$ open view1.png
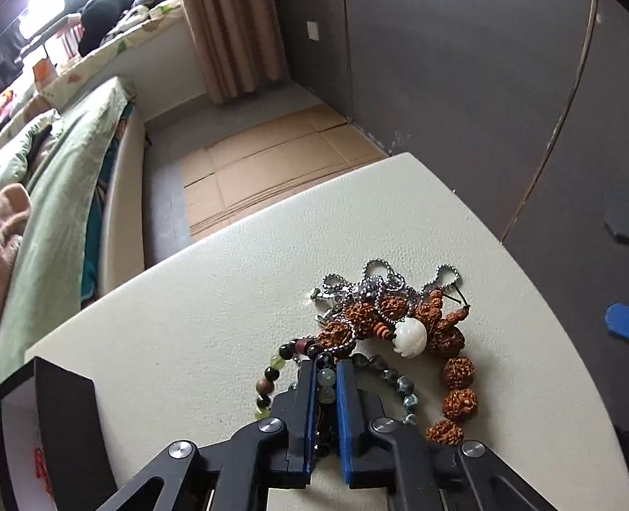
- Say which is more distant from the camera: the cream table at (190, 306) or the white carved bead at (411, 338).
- The cream table
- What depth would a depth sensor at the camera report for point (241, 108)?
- Roughly 129.5 cm
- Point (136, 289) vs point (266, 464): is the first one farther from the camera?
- Yep
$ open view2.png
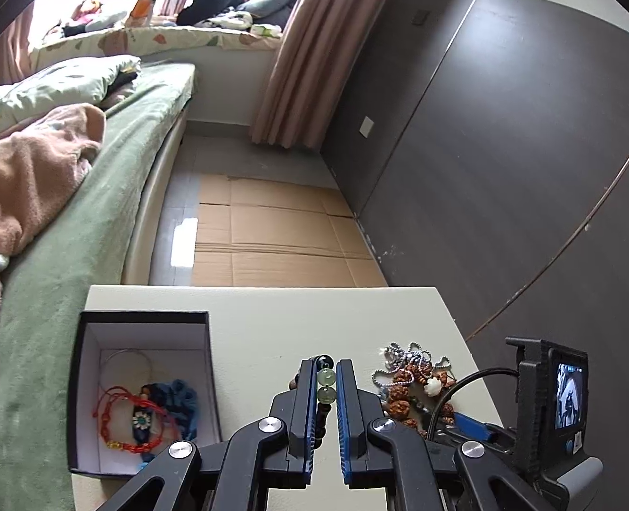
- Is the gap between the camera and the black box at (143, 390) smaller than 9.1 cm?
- Nope
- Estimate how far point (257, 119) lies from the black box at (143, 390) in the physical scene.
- Roughly 149.8 cm
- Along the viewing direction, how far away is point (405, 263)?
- Roughly 97.5 cm
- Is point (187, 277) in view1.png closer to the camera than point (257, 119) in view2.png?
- Yep
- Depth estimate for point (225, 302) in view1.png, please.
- Roughly 17.9 cm
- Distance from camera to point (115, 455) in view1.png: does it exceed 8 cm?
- Yep
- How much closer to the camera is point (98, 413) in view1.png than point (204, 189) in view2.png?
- 100.6 cm
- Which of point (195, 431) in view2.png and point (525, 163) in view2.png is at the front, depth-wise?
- Point (195, 431) in view2.png
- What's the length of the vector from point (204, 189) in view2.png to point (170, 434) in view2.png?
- Roughly 112.5 cm
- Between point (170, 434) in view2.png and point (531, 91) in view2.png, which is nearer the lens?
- Point (170, 434) in view2.png
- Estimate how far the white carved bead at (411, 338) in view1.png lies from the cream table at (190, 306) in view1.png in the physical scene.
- Roughly 14.0 cm
